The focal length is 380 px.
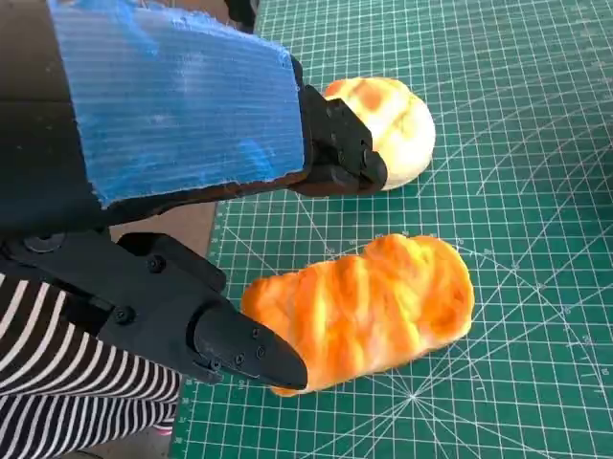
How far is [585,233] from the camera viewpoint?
20.4cm

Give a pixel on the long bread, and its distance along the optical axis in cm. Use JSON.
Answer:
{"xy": [369, 310], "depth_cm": 15.2}

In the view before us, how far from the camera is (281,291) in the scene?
0.165 metres

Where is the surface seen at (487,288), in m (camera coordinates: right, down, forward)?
(0.098, 0.030, 0.202)

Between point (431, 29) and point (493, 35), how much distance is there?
47 millimetres

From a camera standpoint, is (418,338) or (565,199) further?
(565,199)

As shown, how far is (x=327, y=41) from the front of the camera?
31.3cm

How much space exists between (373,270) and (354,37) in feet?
0.759

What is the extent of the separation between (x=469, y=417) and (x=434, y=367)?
0.087 feet

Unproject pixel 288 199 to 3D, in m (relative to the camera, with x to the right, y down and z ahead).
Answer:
(-0.011, -0.022, 0.251)

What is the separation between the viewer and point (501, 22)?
285 mm

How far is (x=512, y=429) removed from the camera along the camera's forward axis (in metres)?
0.172

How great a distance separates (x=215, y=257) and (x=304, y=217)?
62mm

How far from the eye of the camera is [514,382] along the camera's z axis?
18.0 cm

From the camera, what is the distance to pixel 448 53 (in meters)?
0.281

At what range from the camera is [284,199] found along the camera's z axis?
0.825 feet

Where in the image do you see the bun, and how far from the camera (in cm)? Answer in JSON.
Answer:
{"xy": [385, 129], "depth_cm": 21.2}

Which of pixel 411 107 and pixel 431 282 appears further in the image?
pixel 411 107
